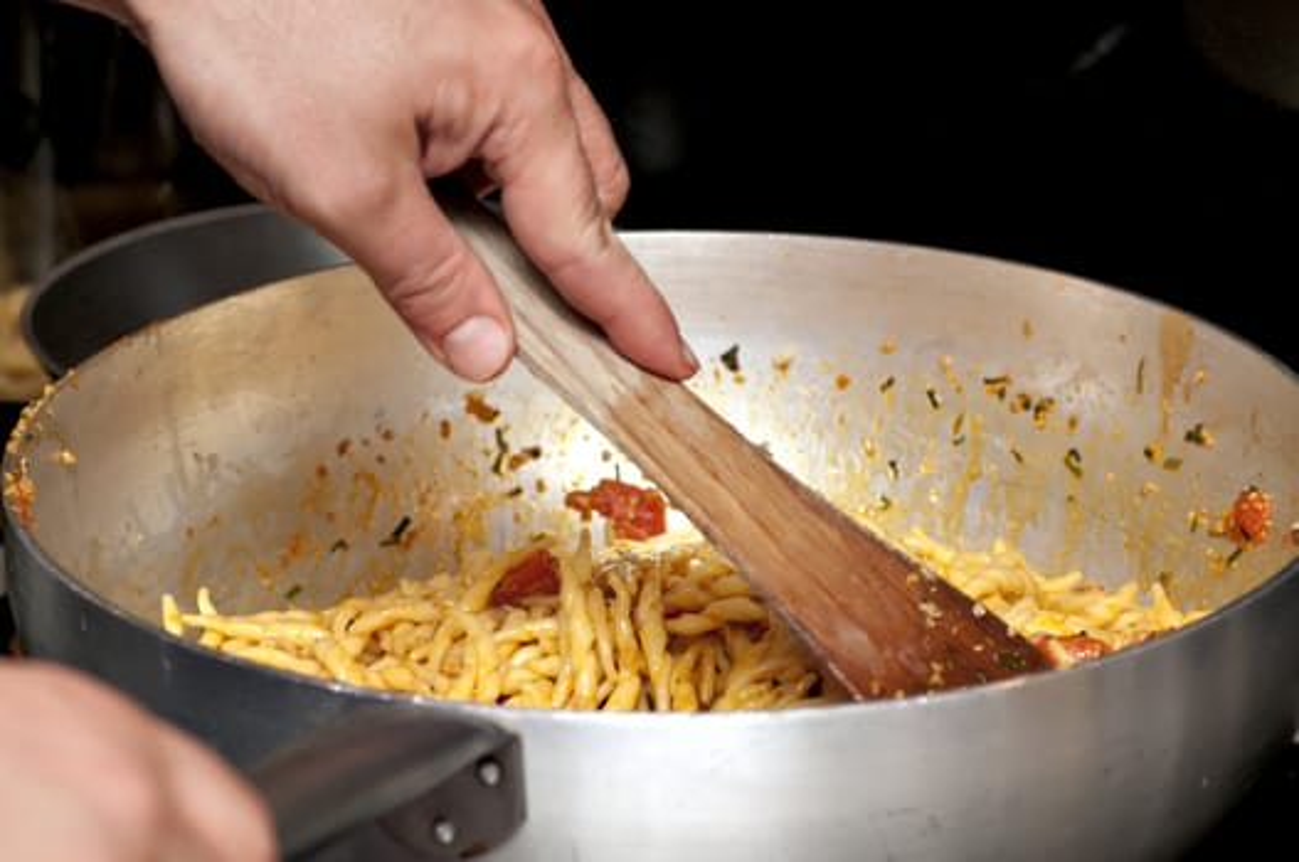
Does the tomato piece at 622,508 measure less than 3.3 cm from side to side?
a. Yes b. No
a
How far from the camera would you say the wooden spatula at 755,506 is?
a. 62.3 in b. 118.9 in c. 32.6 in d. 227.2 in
c
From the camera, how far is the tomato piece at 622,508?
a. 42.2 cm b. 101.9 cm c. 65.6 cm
b
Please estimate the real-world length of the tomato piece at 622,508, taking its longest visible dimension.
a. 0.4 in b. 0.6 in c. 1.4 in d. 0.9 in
c
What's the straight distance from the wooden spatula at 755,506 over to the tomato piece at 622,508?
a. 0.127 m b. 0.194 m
b
